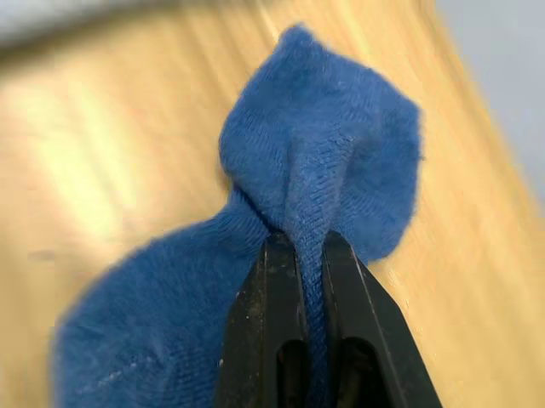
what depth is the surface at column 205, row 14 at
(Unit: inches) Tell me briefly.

Around 5.8 in.

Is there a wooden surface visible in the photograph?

Yes, a light wooden surface is visible.

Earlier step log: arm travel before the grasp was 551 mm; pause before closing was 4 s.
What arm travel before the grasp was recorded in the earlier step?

551 mm

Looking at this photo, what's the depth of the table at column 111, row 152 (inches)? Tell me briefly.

4.6 in or so.

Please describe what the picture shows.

The picture shows a piece of blue fabric held between the two dark fingers of a gripper above a light wooden surface.

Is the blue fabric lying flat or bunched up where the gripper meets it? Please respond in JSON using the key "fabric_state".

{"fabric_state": "bunched up"}

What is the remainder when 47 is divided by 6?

The remainder is 5.

